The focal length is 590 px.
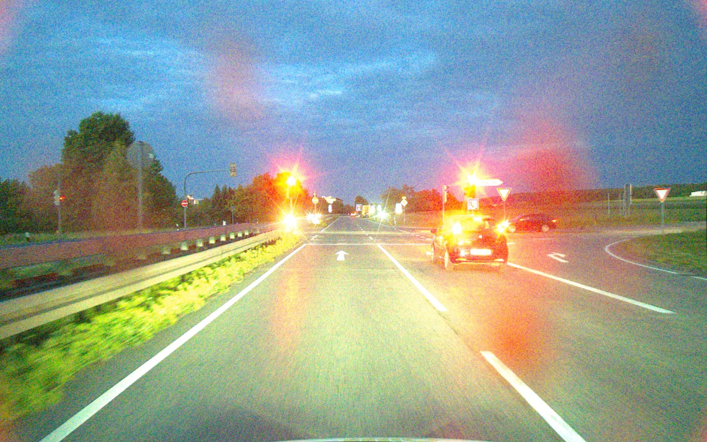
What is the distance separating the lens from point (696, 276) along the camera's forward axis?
14692mm

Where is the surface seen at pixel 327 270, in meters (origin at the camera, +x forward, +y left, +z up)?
(16.02, 0.85, -1.36)

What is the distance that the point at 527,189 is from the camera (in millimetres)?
35003

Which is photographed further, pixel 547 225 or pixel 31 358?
pixel 547 225

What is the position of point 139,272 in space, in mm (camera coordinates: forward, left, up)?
(8286, 3068, -736)

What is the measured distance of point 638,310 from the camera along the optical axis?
374 inches

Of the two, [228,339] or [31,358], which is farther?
[228,339]

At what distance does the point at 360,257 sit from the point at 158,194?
44.8m

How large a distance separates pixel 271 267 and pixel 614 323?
9.80 m

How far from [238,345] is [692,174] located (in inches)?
1244

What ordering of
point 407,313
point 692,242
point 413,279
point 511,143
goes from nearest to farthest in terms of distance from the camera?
point 407,313, point 413,279, point 692,242, point 511,143

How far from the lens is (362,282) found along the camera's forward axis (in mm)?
13249

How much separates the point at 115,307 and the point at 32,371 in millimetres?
2662

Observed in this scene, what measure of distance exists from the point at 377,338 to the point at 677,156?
30.2 m

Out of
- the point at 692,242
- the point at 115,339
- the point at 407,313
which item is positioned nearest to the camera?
the point at 115,339

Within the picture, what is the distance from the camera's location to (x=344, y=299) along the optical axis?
10.7 metres

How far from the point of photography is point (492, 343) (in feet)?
23.2

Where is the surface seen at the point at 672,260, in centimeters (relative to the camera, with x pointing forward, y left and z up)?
(1808, -953, -126)

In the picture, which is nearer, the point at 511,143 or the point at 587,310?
the point at 587,310

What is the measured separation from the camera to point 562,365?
599 cm

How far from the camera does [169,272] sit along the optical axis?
9825 millimetres

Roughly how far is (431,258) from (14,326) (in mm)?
16224

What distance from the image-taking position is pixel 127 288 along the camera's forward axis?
7853 mm
